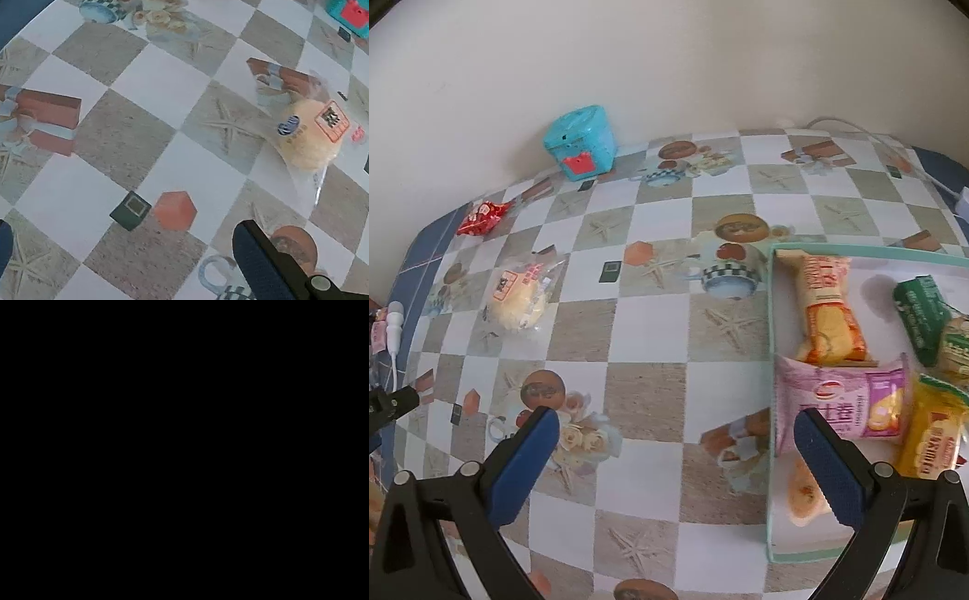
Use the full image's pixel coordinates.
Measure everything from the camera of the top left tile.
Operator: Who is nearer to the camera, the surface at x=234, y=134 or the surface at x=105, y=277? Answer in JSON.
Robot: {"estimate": "surface at x=105, y=277"}
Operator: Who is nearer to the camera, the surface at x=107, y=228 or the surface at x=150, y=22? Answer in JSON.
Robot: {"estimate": "surface at x=107, y=228"}
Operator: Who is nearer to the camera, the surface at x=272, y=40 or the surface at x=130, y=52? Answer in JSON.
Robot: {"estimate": "surface at x=130, y=52"}
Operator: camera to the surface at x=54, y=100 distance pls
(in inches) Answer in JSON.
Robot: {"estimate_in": 8.6}
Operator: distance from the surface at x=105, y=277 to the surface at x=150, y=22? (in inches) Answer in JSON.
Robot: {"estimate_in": 9.0}
